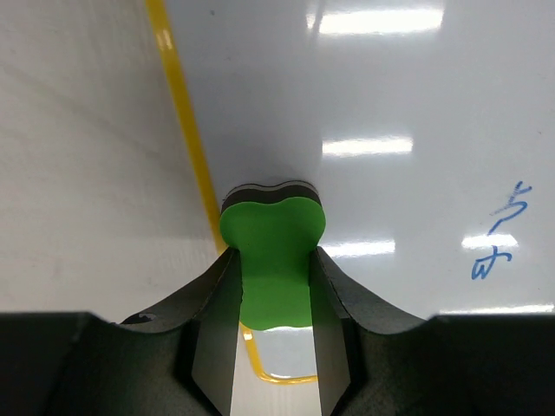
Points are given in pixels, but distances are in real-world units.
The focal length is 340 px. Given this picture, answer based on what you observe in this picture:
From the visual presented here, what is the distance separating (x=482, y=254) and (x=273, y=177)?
116 mm

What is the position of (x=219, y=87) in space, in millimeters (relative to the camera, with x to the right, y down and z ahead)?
(-22, -46, 124)

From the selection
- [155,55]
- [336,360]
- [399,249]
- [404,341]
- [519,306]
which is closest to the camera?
[404,341]

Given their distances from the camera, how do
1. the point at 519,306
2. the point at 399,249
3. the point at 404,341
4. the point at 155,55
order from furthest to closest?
the point at 519,306, the point at 399,249, the point at 155,55, the point at 404,341

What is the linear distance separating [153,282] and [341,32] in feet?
0.47

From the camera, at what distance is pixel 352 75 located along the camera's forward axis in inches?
4.87

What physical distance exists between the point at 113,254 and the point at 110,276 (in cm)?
1.5

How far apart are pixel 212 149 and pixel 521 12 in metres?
0.12

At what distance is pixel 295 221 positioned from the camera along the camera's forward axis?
0.13m

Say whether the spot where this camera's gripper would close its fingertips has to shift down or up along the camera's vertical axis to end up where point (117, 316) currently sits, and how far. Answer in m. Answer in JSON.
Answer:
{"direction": "down", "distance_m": 0.040}

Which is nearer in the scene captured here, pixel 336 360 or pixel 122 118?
pixel 336 360

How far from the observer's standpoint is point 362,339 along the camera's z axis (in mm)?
51

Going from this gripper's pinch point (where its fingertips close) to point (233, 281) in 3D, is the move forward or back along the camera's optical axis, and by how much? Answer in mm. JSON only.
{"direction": "back", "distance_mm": 36}

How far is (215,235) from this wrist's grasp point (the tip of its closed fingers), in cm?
3.1

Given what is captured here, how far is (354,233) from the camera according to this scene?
16.2cm

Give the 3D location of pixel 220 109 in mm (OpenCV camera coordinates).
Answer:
(-22, -39, 128)

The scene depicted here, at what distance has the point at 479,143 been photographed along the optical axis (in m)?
0.14

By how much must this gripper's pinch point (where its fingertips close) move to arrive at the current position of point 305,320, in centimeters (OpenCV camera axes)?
(1.4, 3.2, 0.7)

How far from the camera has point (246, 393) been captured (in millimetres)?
233

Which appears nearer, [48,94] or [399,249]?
[48,94]

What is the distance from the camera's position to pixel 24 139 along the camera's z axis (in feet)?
0.43

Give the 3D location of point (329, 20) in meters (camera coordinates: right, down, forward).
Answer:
(0.017, -0.065, 0.114)

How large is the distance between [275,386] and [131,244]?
140 millimetres

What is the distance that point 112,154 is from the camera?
0.14m

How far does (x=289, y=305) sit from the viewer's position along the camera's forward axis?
152mm

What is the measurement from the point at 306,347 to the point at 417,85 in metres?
0.16

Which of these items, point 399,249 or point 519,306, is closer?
point 399,249
